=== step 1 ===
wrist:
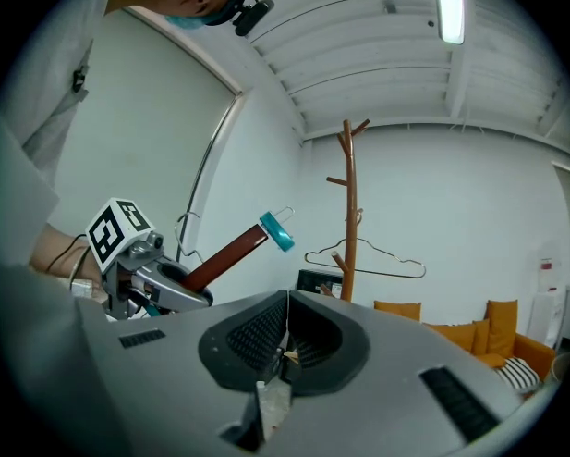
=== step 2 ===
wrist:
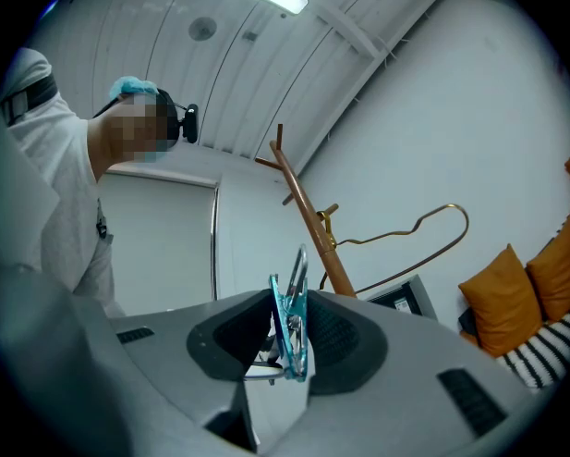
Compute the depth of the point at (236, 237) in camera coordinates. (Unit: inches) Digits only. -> 42.5
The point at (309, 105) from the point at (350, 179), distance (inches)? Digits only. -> 40.5
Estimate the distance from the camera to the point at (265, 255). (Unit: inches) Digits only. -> 43.9
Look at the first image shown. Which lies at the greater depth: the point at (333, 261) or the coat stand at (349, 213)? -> point at (333, 261)
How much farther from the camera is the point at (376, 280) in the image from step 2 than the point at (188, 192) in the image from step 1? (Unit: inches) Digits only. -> 5.7
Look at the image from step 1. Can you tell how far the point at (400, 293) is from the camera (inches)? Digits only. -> 37.7
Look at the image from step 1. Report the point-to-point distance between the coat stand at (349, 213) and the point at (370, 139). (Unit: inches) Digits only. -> 65.9
